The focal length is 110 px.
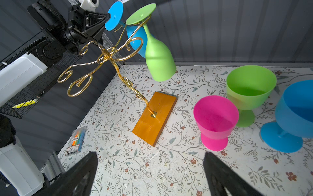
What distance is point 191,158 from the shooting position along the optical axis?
34.9cm

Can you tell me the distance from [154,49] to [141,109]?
325 mm

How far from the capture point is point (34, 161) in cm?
62.1

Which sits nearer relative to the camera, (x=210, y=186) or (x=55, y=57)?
(x=210, y=186)

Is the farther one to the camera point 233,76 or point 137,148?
point 137,148

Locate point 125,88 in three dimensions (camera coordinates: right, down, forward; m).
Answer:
(-0.165, -0.043, 0.712)

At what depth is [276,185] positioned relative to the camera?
25.1cm

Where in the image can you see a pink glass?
(214, 115)

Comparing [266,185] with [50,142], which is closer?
[266,185]

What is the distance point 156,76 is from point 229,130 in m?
0.215

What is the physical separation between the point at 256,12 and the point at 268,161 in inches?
15.68

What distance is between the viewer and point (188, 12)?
0.423 meters

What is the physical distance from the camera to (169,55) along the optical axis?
30.8 cm

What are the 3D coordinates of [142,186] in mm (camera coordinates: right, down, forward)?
(-26, 283, 367)

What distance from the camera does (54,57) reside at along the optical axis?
0.331 metres

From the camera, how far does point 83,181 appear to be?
73 mm

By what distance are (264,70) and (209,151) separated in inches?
9.60

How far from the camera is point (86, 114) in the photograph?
80.2 centimetres
